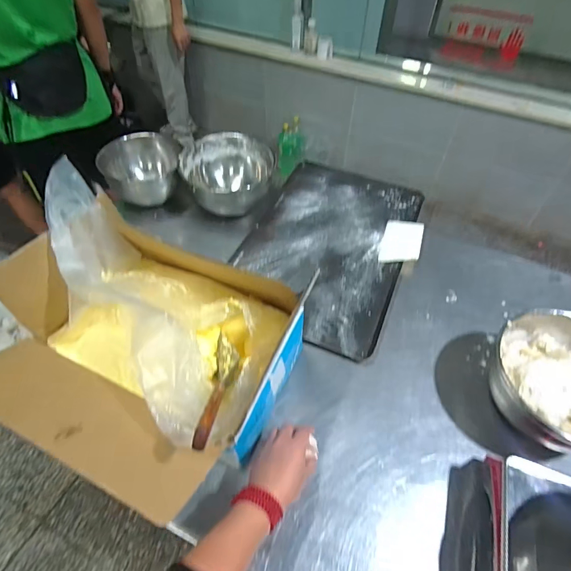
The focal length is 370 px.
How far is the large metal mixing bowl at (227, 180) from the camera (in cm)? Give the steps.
Opposite edges: (178, 166), (276, 166)
Physical size ≈ 27.8 cm
Apparent size = 276 - 178 = 98 px
Depth = focal length · physical size / apparent size = 370 · 27.8 / 98 = 105.0 cm
